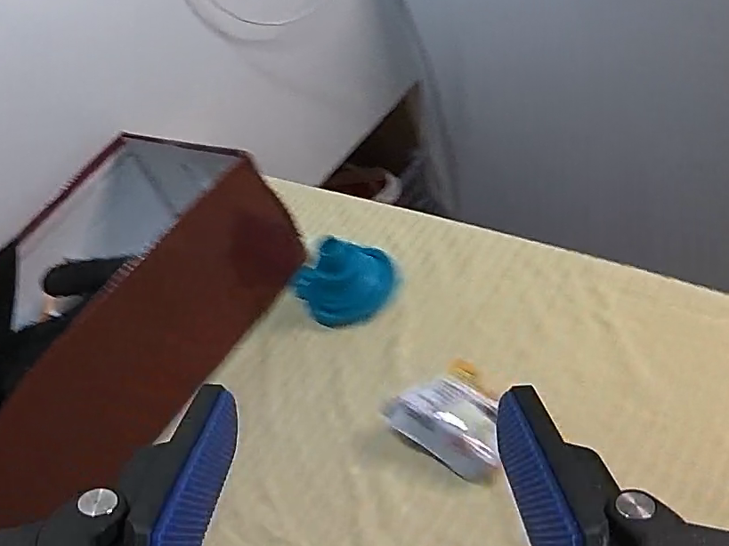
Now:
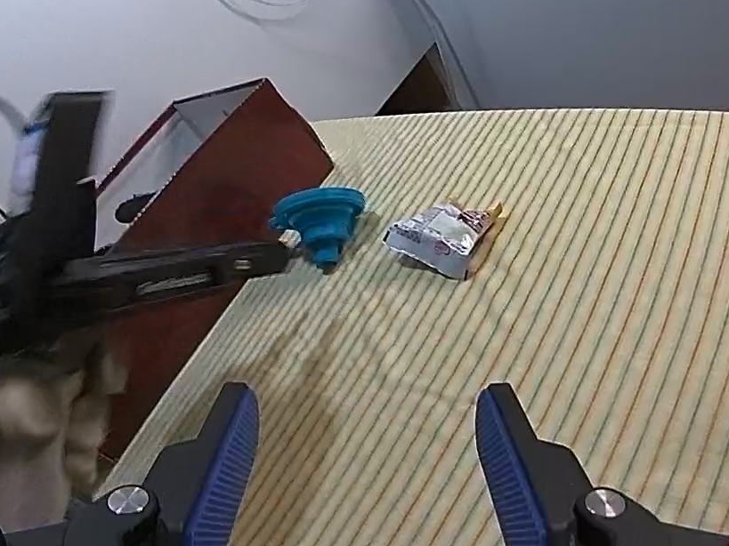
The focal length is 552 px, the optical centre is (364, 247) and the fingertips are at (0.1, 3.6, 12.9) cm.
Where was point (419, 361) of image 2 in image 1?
out of view
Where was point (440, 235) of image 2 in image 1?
[459, 430]
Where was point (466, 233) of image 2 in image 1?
[490, 429]
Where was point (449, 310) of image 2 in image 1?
[460, 520]
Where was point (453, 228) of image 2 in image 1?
[476, 423]
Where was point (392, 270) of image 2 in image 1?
[388, 445]
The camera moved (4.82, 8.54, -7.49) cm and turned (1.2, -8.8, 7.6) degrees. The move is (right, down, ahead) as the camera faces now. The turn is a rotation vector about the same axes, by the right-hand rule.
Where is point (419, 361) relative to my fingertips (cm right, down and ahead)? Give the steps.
In image 1: out of view, so can't triangulate
Depth ≈ 27.4 cm
Right of the camera = (x - centre x) × depth / focal length = (419 - 364) × 27.4 / 552 = 2.7 cm
Down from the camera = (y - centre y) × depth / focal length = (361 - 247) × 27.4 / 552 = 5.7 cm
Offset = (right, down, depth) - fingertips = (2.7, 5.7, 27.4) - (0.1, 3.6, 12.9) = (2.6, 2.1, 14.5) cm
If I closed now, would that point be between the fingertips? no
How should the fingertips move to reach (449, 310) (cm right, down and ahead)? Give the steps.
In image 1: (460, 520)
Lens distortion: too large to triangulate
Depth ≈ 28.5 cm
Right of the camera = (x - centre x) × depth / focal length = (449 - 364) × 28.5 / 552 = 4.4 cm
Down from the camera = (y - centre y) × depth / focal length = (310 - 247) × 28.5 / 552 = 3.3 cm
Offset = (right, down, depth) - fingertips = (4.4, 3.3, 28.5) - (0.1, 3.6, 12.9) = (4.3, -0.3, 15.6) cm
If I closed now, would that point be between the fingertips? no
